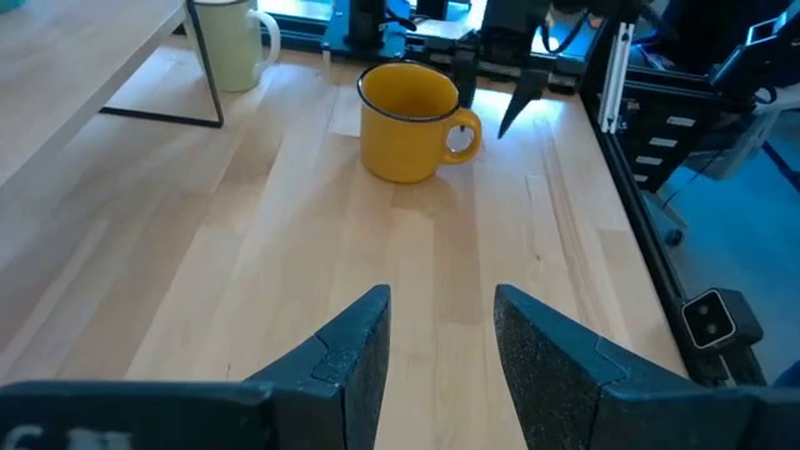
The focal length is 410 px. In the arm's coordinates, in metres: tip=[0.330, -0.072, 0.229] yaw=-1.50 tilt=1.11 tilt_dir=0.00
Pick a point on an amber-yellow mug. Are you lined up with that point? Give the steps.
Amber-yellow mug: at (418, 154)
Going straight down, the gripper lands: below the picture
Gap right in the picture ≈ 0.028 m
Gap up in the picture ≈ 0.302 m
Picture right, in the arm's axes = (cos(yaw), sin(yaw)) = (cos(-1.50), sin(-1.50)) = (0.071, -0.997)
Picture up, in the arm's axes = (-sin(yaw), cos(yaw)) = (0.997, 0.071)
Move = gap right · picture right + gap up · picture up = 0.028 · (0.071, -0.997) + 0.302 · (0.997, 0.071) = (0.303, -0.006) m
Goal = tip + move = (0.330, -0.072) + (0.303, -0.006) = (0.633, -0.078) m
Distance to move = √(0.303² + (-0.006)²) = 0.303 m
Lined up (within 0.02 m)? 0.303 ≥ 0.02, so no
